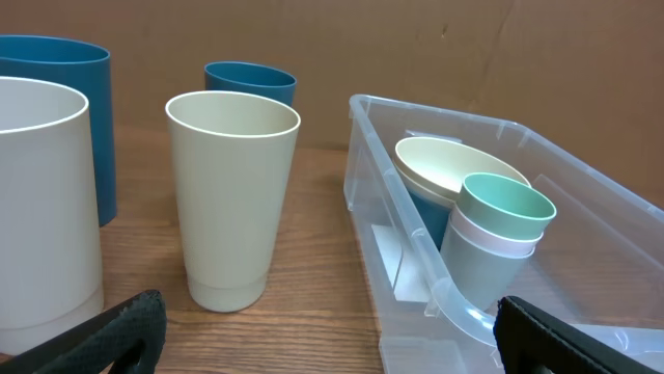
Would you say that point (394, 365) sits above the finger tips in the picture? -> no
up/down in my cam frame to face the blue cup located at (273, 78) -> up
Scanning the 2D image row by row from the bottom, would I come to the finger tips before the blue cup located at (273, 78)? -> yes
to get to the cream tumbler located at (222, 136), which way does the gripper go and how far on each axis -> left 6.4cm, then up 1.3cm, then forward 11.8cm
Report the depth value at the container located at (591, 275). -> 36.0cm
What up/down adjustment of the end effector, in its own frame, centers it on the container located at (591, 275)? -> down 17.1cm
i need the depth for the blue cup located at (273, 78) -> 35.2cm
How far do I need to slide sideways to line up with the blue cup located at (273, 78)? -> left 6.3cm
